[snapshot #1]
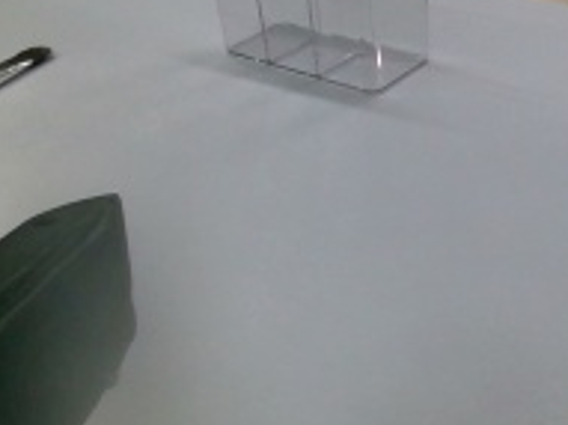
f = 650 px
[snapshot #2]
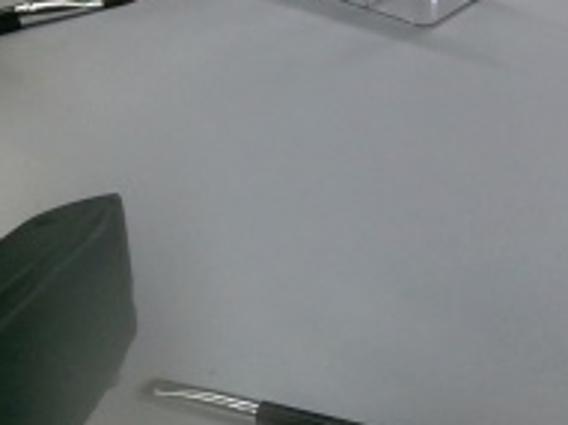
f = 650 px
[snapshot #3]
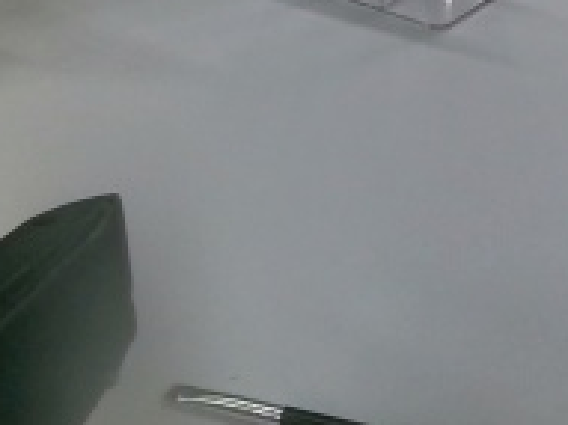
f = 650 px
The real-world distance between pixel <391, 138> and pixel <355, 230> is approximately 0.06 m.
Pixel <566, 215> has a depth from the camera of 0.22 m.
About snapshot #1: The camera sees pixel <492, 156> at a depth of 0.29 m.
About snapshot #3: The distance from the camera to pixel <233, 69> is 0.33 m.
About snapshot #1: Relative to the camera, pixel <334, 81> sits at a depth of 0.37 m.
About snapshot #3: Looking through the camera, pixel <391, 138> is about 0.26 m away.
